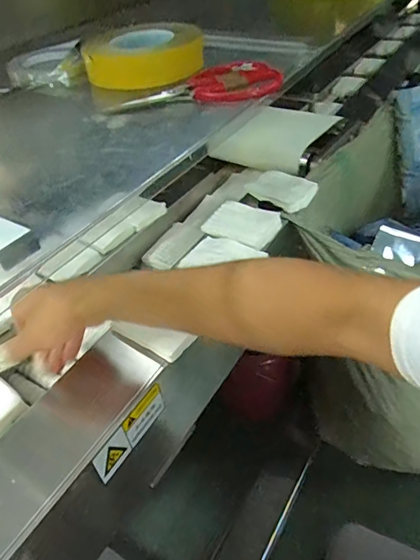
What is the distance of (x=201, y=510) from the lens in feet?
3.94

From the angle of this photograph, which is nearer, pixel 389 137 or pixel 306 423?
pixel 389 137

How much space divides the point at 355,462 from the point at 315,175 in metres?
0.76

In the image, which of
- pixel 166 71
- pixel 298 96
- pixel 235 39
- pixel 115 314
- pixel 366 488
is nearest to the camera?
pixel 115 314

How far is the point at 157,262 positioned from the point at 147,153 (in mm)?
333

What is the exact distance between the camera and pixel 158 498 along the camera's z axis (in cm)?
120.1

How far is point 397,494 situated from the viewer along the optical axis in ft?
3.60

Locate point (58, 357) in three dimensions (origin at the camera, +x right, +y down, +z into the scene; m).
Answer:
(-0.179, 0.091, 0.524)

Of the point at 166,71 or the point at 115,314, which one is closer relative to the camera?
the point at 115,314

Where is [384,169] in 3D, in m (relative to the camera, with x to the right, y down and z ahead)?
(0.421, -0.267, 1.074)

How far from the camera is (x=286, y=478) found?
46.46 inches

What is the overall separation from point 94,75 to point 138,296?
290 mm

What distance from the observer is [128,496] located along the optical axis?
1198 millimetres

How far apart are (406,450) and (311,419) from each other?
0.23 metres

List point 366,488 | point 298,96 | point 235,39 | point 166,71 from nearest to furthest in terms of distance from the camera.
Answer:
point 166,71 < point 235,39 < point 298,96 < point 366,488

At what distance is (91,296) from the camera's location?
0.42 m

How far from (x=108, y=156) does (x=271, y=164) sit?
53.6cm

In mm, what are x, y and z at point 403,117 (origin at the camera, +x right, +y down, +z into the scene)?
(429, -361, 985)

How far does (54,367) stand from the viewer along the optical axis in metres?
0.54

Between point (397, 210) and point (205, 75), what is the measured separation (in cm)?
82.5

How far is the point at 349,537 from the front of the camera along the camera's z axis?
0.71m

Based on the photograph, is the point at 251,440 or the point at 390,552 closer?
the point at 390,552

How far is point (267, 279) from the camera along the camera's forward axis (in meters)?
0.40
